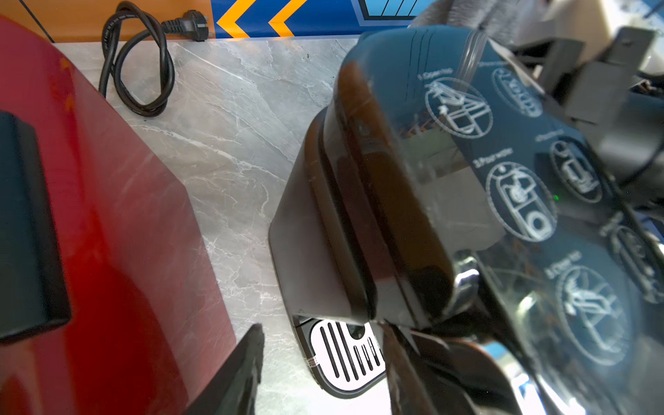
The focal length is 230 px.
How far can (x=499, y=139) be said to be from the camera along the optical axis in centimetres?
8.3

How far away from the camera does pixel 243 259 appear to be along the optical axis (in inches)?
10.50

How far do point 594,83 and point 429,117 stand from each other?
114 mm

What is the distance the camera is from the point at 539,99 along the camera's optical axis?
0.098 meters

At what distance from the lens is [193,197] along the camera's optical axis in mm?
274

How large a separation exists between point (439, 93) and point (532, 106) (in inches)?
1.67

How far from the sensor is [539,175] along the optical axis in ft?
0.265

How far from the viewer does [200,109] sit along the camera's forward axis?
0.313m

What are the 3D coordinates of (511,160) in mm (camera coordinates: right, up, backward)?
(65, 14, -81)

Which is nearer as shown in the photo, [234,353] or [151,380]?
[234,353]

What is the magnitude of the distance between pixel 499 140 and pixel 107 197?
0.566 ft

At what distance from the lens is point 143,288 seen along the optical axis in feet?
0.384

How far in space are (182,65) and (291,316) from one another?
0.347m

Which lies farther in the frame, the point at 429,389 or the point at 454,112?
the point at 454,112

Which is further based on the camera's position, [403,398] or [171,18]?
[171,18]

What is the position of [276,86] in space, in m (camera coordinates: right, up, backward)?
(-0.075, 0.171, -0.362)

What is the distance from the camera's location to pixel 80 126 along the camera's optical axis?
4.42 inches

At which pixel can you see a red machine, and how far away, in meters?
(126, 252), 0.113 meters
